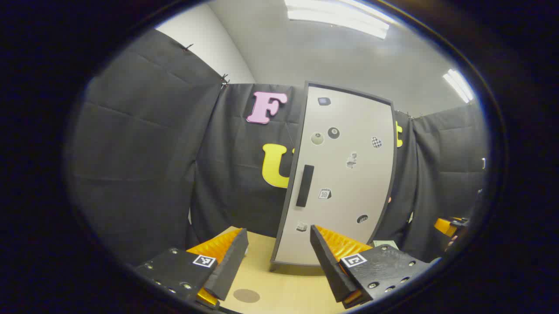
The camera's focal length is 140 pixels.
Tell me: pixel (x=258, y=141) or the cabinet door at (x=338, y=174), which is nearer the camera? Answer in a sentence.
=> Between pixel (x=258, y=141) and the cabinet door at (x=338, y=174), the one more in the foreground is the cabinet door at (x=338, y=174).
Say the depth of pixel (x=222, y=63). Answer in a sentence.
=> As far as I can tell, pixel (x=222, y=63) is 124.2 centimeters from the camera.
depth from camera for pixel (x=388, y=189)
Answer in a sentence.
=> Measured from the camera, pixel (x=388, y=189) is 37.6 centimeters away.
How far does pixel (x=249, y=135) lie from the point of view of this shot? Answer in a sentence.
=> Measured from the camera, pixel (x=249, y=135) is 100.8 centimeters away.
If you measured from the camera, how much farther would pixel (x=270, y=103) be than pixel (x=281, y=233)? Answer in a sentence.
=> The difference in camera distance, pixel (x=270, y=103) minus pixel (x=281, y=233), is 59.6 centimeters.
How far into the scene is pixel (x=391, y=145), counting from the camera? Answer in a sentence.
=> The distance between the lens and pixel (x=391, y=145) is 40.3 centimeters.
